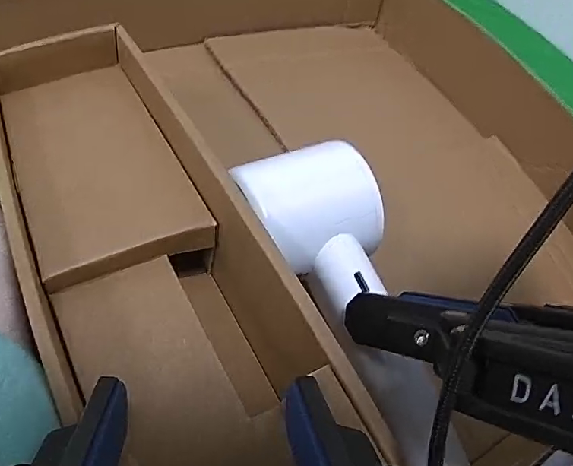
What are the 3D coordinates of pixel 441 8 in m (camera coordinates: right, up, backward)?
(0.145, 0.199, -0.369)

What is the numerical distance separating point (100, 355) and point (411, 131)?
0.919 feet

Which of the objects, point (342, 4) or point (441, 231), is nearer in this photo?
point (441, 231)

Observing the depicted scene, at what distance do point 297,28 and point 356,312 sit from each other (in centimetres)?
31.8

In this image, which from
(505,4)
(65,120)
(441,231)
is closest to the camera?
(65,120)

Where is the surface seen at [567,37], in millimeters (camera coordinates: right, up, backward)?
(481, 324, -626)

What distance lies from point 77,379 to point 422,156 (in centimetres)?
27.6

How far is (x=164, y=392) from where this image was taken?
15.5cm

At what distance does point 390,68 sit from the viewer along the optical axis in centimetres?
40.2

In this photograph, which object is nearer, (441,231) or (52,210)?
(52,210)

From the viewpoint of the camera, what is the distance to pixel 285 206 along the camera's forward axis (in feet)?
0.646

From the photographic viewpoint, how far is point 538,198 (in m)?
0.328

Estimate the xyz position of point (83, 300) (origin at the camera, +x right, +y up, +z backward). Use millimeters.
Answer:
(-79, -26, -170)

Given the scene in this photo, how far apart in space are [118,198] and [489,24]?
2.128ft

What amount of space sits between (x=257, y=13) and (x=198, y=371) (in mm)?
327

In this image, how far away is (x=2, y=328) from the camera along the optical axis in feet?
0.397

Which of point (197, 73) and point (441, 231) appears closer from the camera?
point (441, 231)

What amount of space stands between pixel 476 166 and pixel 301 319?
24.7 centimetres

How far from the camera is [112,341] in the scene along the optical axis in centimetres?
16.2

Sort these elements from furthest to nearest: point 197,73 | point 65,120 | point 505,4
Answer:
point 505,4, point 197,73, point 65,120

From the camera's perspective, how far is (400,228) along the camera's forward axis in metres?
0.279

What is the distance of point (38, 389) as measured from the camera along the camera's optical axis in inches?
4.46

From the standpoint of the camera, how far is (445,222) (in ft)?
0.961
